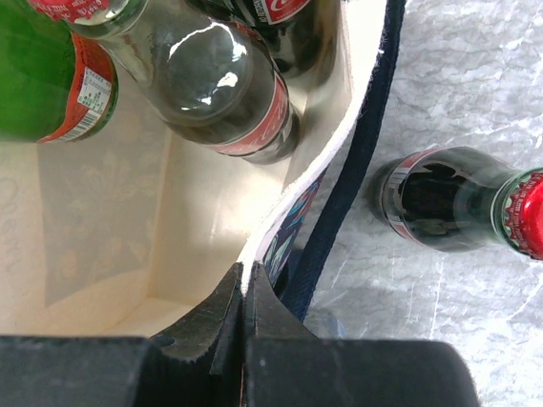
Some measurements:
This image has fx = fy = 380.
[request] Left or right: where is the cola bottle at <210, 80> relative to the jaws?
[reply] left
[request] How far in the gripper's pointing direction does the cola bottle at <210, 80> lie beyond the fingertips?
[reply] about 60 mm
